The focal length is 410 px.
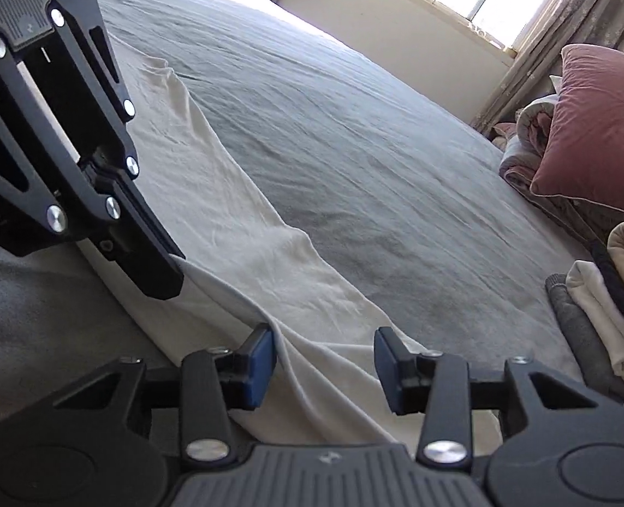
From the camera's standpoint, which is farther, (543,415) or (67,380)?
(67,380)

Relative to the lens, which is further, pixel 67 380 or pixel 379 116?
pixel 379 116

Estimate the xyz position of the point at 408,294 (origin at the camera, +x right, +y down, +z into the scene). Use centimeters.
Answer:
(6.7, 2.9, 27.9)

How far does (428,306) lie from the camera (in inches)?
10.94

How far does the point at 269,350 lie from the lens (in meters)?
0.128

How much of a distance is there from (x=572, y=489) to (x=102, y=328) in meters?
0.155

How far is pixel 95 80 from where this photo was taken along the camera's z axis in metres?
0.120

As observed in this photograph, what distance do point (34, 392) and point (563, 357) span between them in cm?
42.6

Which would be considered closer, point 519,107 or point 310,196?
point 310,196

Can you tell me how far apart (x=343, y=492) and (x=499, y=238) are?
533 millimetres

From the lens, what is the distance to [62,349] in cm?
12.5

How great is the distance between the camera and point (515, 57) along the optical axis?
2.165 metres

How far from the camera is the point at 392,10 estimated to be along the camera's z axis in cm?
229.1

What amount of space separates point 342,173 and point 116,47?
0.274 metres

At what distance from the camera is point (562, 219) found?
0.909m

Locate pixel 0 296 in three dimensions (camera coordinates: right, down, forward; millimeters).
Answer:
(-120, 18, 122)

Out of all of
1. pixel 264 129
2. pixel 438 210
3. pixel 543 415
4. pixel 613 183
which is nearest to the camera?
pixel 543 415

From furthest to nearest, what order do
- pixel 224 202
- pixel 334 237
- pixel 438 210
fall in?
1. pixel 438 210
2. pixel 334 237
3. pixel 224 202

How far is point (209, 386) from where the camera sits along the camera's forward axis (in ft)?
0.264

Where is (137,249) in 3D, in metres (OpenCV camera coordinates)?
(-0.062, -0.001, 0.135)

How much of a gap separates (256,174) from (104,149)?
0.178 meters

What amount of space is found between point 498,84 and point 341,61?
1556 millimetres

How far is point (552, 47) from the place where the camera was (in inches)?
74.72
